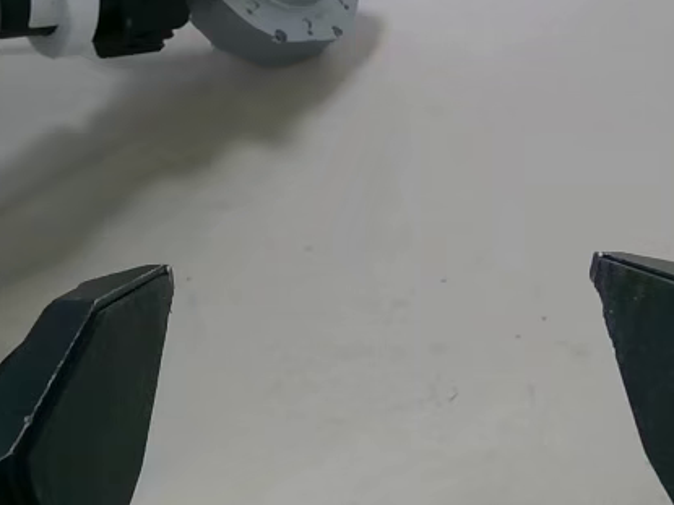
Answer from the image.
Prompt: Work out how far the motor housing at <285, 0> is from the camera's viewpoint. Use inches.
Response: I'd say 10.2 in.

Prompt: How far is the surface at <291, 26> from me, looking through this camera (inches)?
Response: Maybe 10.3 in.

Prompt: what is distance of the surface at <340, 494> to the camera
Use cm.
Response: Depth: 17.4 cm.

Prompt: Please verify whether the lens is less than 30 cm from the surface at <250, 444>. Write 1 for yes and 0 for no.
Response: 1

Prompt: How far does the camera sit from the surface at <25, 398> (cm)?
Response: Estimated at 6.2 cm.

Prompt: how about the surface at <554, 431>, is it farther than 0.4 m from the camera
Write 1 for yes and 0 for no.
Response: 0

